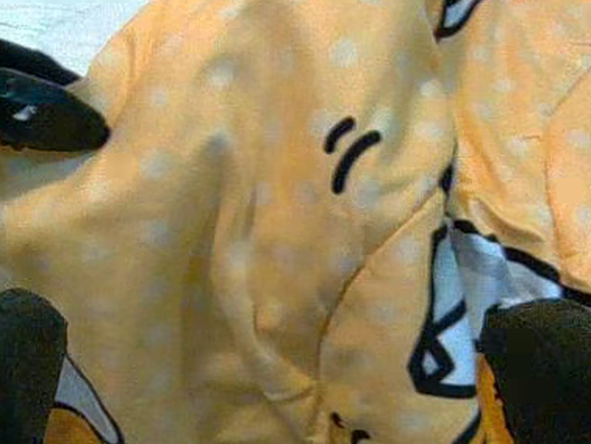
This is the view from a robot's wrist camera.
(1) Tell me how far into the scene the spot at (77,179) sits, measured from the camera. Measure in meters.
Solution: 0.278 m
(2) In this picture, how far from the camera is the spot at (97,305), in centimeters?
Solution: 28.5 cm
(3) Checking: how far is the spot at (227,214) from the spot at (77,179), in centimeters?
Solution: 7.1 cm
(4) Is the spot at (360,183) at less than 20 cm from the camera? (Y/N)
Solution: N
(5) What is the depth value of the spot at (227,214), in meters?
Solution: 0.268 m
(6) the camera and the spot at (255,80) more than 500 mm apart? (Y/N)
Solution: N
